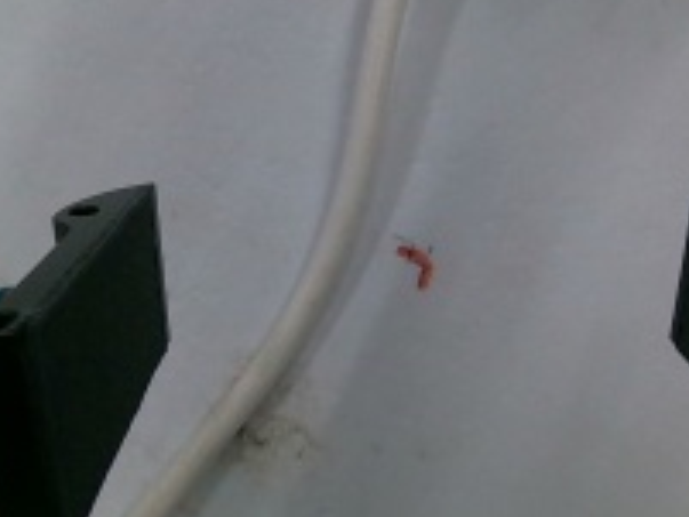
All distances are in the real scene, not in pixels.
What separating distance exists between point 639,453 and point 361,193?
89 millimetres

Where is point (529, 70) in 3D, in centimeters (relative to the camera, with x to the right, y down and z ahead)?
(4.2, -4.3, 16.8)

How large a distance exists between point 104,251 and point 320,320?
0.289ft

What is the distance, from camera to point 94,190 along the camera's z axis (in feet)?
0.571

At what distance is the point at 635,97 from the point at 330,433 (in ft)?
0.344

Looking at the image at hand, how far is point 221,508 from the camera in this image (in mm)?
179

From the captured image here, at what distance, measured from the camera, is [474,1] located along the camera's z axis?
0.167m

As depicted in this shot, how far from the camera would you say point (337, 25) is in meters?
0.168

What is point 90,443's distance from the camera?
0.085 m

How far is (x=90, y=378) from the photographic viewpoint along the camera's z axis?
0.085 m

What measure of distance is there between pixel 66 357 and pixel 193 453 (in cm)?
10.1

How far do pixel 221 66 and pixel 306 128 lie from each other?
24 millimetres

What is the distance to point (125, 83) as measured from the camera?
172mm

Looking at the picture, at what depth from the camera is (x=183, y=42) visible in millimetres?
170

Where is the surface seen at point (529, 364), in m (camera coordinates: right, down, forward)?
(0.043, 0.024, 0.173)

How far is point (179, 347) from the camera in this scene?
0.578 ft

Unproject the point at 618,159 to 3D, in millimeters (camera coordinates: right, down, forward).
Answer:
(63, -23, 169)

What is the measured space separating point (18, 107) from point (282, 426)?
9.7cm
